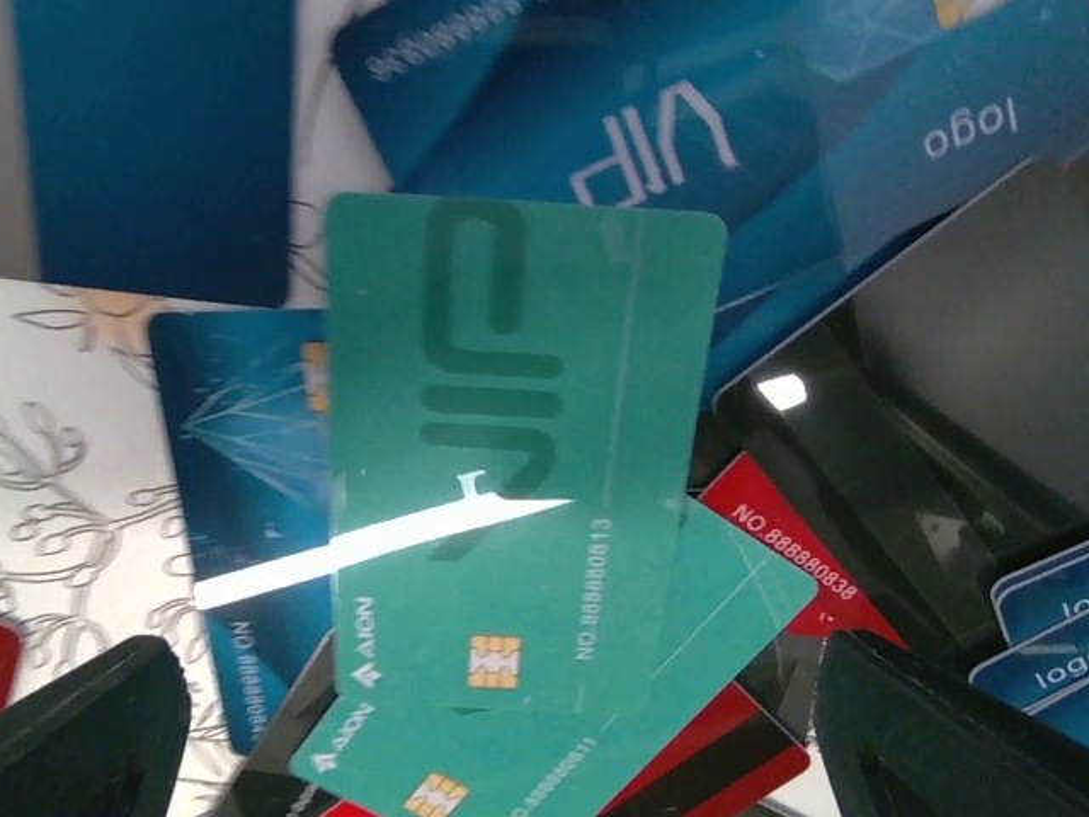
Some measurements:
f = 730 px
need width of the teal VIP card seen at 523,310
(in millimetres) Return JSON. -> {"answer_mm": 54}
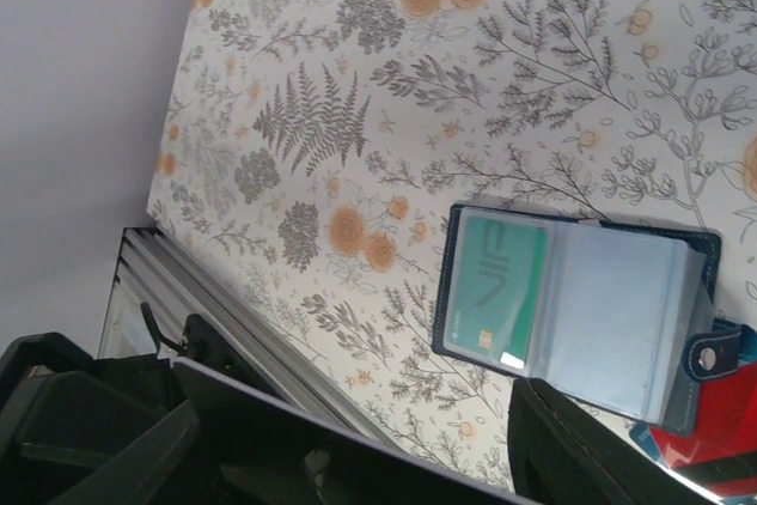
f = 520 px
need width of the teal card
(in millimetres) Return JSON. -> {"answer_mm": 55}
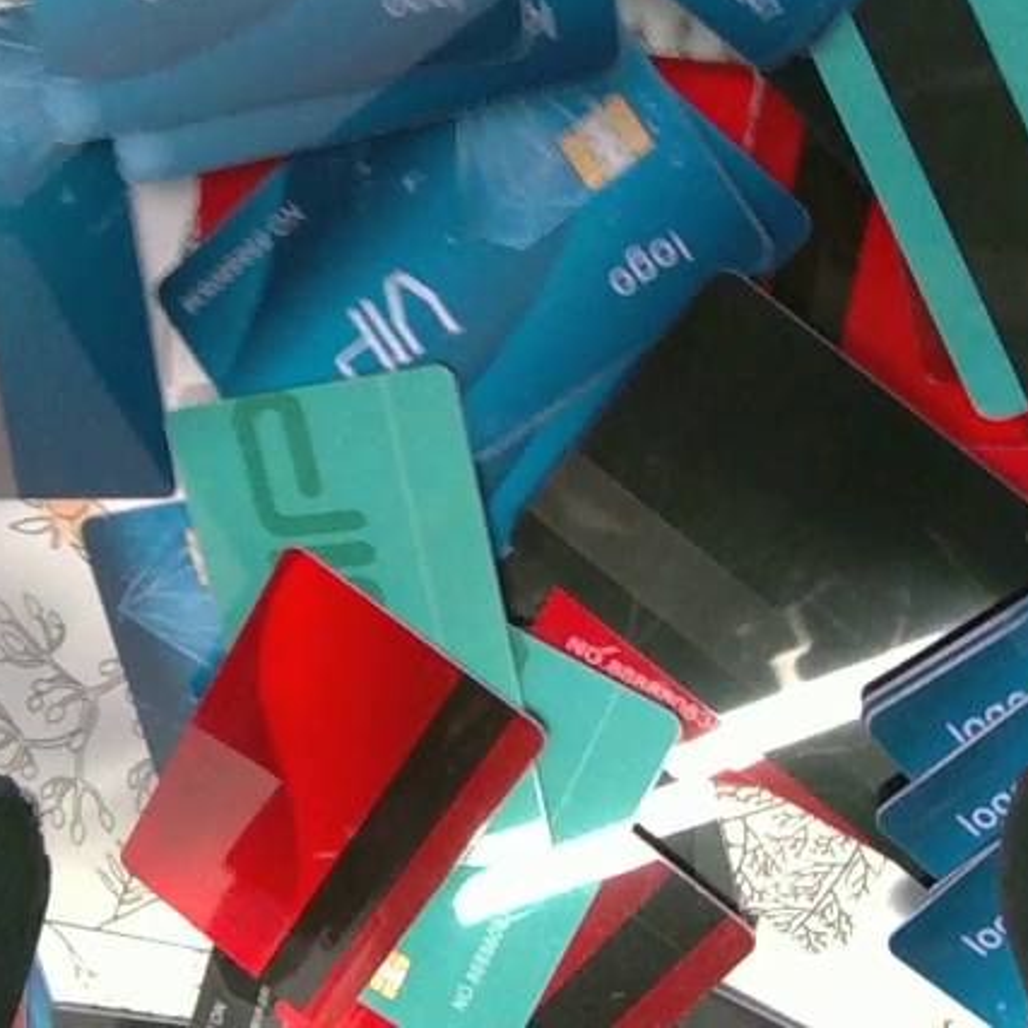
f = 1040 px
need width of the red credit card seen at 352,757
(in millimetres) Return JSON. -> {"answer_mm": 54}
